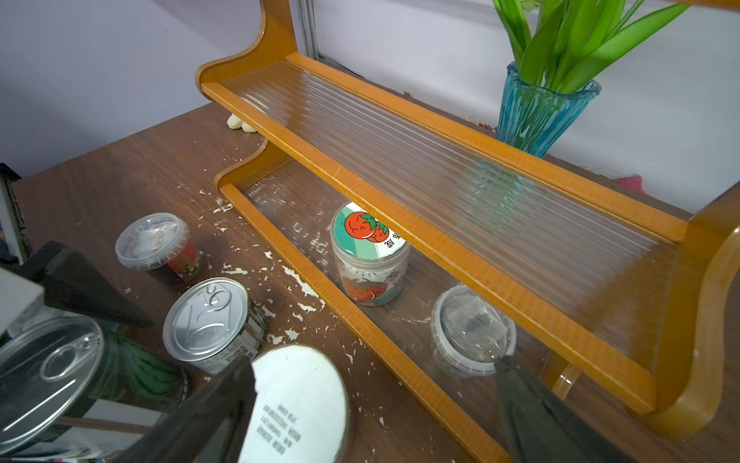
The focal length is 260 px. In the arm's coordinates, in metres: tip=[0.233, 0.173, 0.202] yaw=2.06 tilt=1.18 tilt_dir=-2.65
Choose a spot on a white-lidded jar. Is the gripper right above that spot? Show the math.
White-lidded jar: at (300, 401)
Going straight down, the gripper lands at: (370, 432)
Error right in the image ≈ -0.048 m
Error up in the image ≈ 0.006 m
Image right, in the arm's axes = (cos(yaw), sin(yaw)) = (cos(2.06), sin(2.06)) = (-0.470, 0.883)
Image up, in the arm's axes = (-sin(yaw), cos(yaw)) = (-0.883, -0.470)
Move = error right × image right + error up × image up = -0.048 × (-0.470, 0.883) + 0.006 × (-0.883, -0.470) = (0.017, -0.045) m
New position = tip + move = (0.233, 0.173) + (0.017, -0.045) = (0.250, 0.128) m
Length of the move = √(0.017² + (-0.045)²) = 0.048 m
Lined up (within 0.02 m)? 0.048 ≥ 0.02, so no
